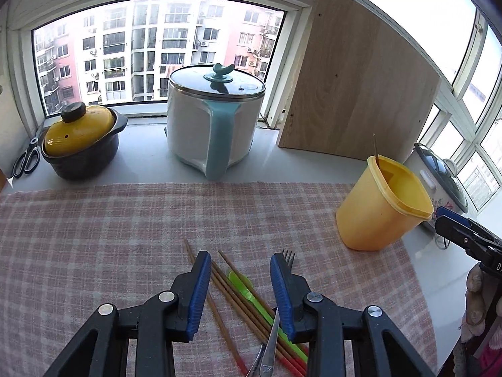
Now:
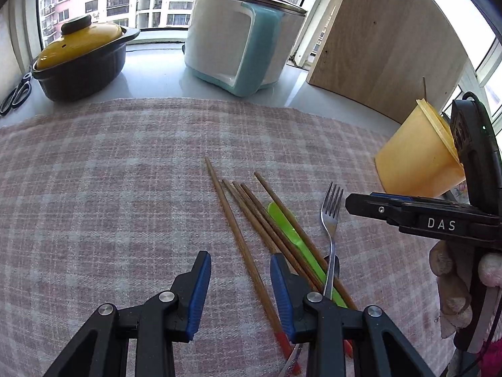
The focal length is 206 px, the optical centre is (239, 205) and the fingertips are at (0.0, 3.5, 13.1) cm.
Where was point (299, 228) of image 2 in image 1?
[252, 288]
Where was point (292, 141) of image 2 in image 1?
[254, 215]
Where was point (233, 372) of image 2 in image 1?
out of view
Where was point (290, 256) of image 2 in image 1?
[245, 308]
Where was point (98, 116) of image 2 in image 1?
[103, 199]
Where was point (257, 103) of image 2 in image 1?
[228, 181]
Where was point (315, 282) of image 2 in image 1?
[265, 326]
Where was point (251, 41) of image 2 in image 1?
[212, 136]
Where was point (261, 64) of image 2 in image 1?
[224, 152]
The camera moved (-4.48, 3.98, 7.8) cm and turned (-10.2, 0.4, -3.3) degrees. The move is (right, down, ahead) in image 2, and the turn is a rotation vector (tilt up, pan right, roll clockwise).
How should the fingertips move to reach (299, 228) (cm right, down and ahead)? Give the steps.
In image 1: (252, 288)
Lens distortion: small
Corrected for the turn = (252, 288) rotated by (10.2, -0.4, 3.3) degrees = (246, 248)
Shift in x = 246 - 299 = -53 px
Pixels from centre = 246 - 239 = 7 px
Depth = (focal length × move right - pixels from centre × move ahead) / shift = (206 × (-4.48) - 7 × 7.8) / (-53) = (-922.88 - 54.6) / (-53) = -977.48 / (-53) = 18.4 cm
Right of the camera ≈ 5.6 cm
Down from the camera ≈ 2.1 cm
Offset = (right, down, depth) - fingertips = (5.6, 2.1, 18.4) - (0.0, 3.5, 13.1) = (5.6, -1.4, 5.3) cm
Between the fingers? no
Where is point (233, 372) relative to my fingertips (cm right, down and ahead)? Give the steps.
In image 1: out of view, so can't triangulate
Depth by eye ≈ 12.3 cm
Right of the camera ≈ -0.5 cm
Down from the camera ≈ 13.1 cm
Offset = (right, down, depth) - fingertips = (-0.5, 13.1, 12.3) - (0.0, 3.5, 13.1) = (-0.5, 9.6, -0.8) cm
Between the fingers? no
